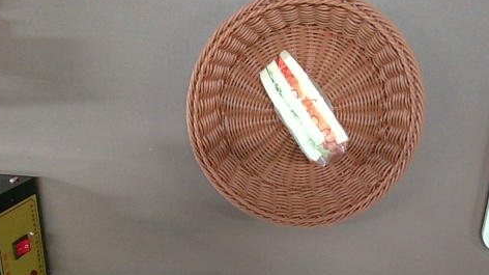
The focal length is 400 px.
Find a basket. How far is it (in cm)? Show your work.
Pixel: (349, 48)
Edge pixels: (187, 107), (423, 107)
Size in the image = 423 - 187 = 236 px
Real size ≈ 28.9 cm
Depth = focal length * real size / size in the image = 400 * 28.9 / 236 = 49.0 cm
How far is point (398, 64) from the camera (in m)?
0.48
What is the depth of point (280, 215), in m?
0.55
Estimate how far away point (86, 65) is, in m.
0.54
